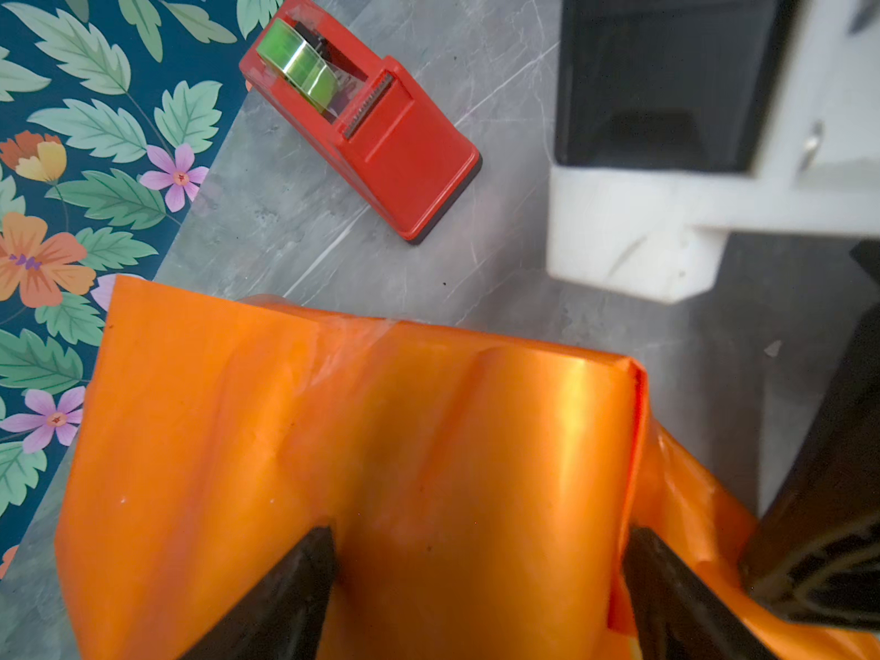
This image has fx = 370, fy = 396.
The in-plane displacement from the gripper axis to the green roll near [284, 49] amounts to 102 mm left and 127 mm up.
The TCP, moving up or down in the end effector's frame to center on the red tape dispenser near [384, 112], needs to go 98 mm up.
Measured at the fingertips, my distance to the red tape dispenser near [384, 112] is 167 mm.
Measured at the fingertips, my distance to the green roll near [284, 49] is 242 mm.
